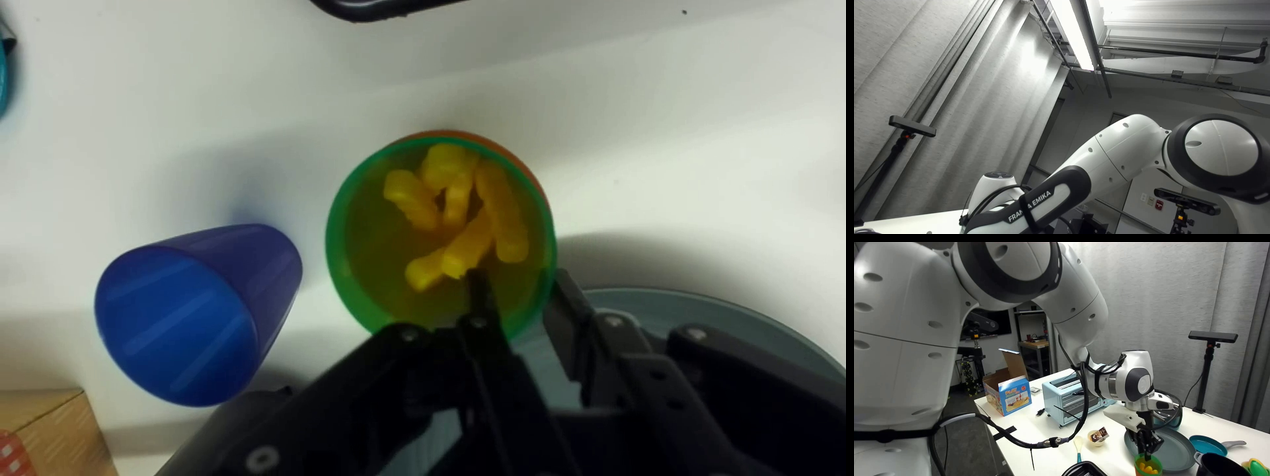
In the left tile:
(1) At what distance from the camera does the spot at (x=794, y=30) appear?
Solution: About 8.2 in.
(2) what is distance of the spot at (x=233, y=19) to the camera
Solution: About 9.6 in.
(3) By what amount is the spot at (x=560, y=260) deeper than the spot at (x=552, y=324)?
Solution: About 4.0 in.
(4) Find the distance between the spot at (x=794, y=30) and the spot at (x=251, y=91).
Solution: About 10.0 in.
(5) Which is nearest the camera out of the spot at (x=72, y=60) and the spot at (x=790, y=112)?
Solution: The spot at (x=790, y=112).
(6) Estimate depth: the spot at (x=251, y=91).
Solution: About 10.1 in.
